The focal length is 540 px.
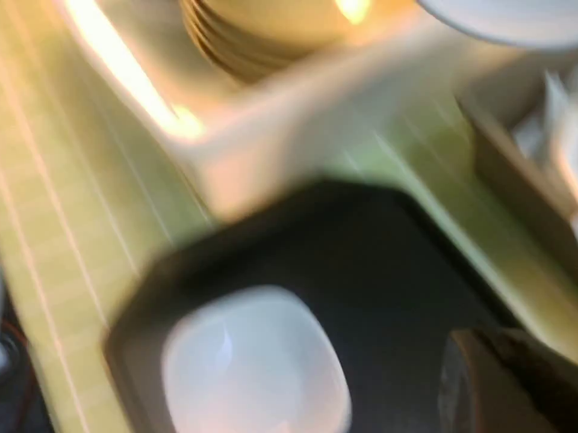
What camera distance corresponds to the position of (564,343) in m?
0.43

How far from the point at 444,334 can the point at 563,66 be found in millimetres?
268

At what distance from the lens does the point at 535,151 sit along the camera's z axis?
479mm

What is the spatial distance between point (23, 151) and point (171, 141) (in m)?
0.26

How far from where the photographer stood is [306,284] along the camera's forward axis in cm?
46.5

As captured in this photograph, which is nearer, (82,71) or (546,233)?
(546,233)

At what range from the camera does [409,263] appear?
0.47m

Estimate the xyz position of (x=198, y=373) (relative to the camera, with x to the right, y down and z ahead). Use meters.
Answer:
(-0.070, 0.121, 0.420)

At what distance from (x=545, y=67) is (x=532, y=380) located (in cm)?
47.0

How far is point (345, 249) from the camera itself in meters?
0.48

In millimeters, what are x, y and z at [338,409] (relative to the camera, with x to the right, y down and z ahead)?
(35, 139, 390)

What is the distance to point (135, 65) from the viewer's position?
0.43m

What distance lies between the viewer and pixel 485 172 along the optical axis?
1.629ft

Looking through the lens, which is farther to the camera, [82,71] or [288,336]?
[82,71]

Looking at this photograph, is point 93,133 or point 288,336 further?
point 93,133

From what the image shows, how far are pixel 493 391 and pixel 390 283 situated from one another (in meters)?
0.38

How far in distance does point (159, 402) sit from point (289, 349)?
10.6cm

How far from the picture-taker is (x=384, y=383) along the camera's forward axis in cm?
41.7

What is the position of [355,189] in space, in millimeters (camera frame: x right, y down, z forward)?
(62, -25, 506)

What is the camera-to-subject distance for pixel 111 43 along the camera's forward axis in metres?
0.45

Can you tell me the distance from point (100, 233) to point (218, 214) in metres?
0.11
